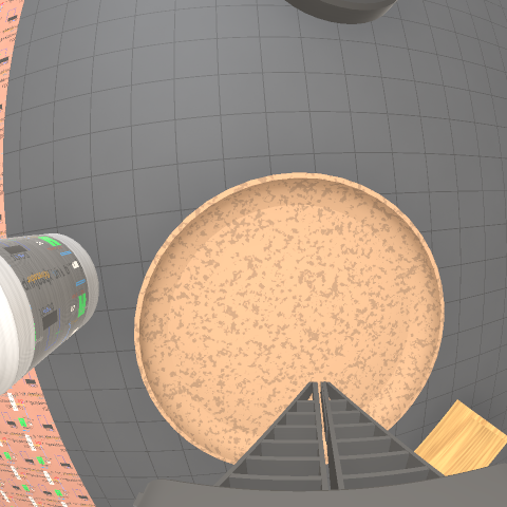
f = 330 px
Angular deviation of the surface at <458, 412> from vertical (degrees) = 0
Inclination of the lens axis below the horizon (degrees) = 82
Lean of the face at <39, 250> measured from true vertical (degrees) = 0
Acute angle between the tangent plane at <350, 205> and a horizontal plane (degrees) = 34
